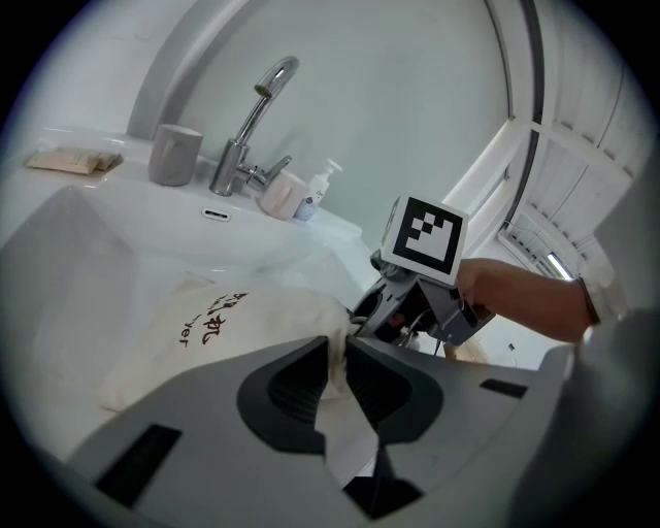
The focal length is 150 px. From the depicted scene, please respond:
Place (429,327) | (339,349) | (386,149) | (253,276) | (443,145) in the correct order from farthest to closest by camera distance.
(443,145)
(386,149)
(253,276)
(429,327)
(339,349)

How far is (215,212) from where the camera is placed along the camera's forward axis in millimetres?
244

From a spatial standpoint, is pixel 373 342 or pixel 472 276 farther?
pixel 472 276

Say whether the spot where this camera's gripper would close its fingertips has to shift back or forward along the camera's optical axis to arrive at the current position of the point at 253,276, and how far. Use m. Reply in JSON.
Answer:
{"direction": "forward", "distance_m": 0.232}

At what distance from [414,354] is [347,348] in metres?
0.05

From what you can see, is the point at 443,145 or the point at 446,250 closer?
the point at 446,250

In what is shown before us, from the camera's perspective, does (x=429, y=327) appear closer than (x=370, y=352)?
No

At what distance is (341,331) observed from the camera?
11.1 cm

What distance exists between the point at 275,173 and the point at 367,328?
31.6 centimetres

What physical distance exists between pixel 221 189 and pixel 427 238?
35.3cm

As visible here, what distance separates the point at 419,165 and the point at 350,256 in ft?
2.31

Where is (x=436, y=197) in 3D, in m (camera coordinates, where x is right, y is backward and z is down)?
(0.791, -1.012, -0.497)

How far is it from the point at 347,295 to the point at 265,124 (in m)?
0.54

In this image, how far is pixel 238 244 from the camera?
304mm

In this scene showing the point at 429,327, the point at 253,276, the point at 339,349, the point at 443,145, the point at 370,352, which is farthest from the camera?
the point at 443,145

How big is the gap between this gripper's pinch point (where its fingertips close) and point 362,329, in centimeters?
3.8

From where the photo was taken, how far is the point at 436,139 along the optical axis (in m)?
0.62

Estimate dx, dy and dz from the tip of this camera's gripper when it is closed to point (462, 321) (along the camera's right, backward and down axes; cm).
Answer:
(11.4, -0.7, 0.3)

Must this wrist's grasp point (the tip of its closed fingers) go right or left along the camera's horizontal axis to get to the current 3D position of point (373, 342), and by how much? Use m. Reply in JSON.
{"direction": "right", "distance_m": 0.019}

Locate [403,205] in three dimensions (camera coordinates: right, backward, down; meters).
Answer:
(0.056, -0.113, -0.045)

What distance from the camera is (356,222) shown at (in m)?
0.80

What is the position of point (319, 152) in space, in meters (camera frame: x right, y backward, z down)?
(-0.049, -0.471, -0.382)

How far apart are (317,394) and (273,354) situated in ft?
0.15

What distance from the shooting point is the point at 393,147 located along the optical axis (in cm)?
57.5

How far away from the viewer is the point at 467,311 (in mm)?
124

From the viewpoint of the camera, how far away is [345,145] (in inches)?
19.43

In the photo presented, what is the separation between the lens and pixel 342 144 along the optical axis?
486 mm
